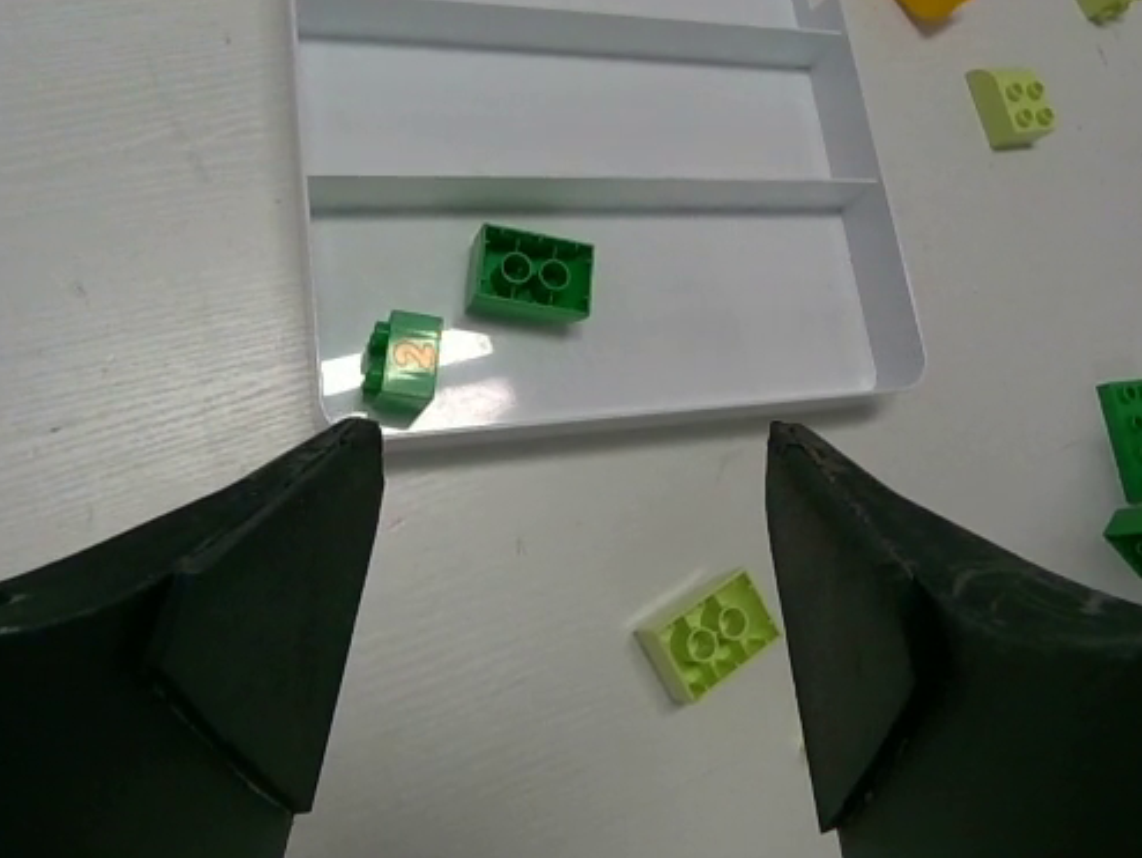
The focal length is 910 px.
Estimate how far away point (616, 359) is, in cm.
39.3
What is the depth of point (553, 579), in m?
0.36
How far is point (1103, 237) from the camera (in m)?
0.52
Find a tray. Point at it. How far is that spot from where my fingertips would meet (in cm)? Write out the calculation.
Where the fingertips would meet: pixel (569, 442), depth ≈ 14.9 cm
Tray: pixel (544, 42), depth ≈ 42.0 cm
Forward = object depth - fingertip depth = 42.0 - 14.9 = 27.1 cm
Right of the fingertips ≈ -2.2 cm
Down from the fingertips ≈ -15.4 cm
Total distance = √(forward² + right² + down²) = √(27.1² + (-2.2)² + (-15.4)²) = 31.2 cm
